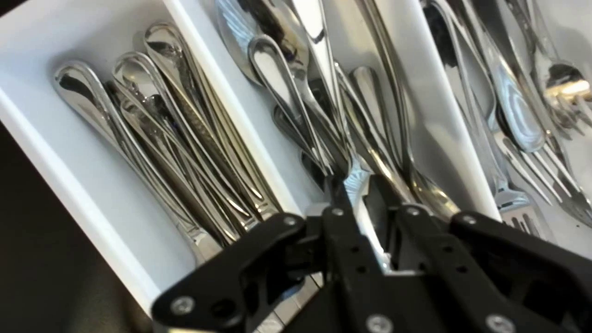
| lens-to-fork at (x=512, y=199) distance | 20.5 cm |
| the divider wall at (x=238, y=116) depth value | 16.8 cm |
| Distance (the divider wall at (x=238, y=116), the fork at (x=512, y=199)) | 16.9 cm |
| est. distance point (x=377, y=124) to point (x=322, y=14) | 6.5 cm |
| point (x=31, y=286) z-depth | 23.7 cm |
| point (x=517, y=154) vs point (x=23, y=270) nearer | point (x=517, y=154) |
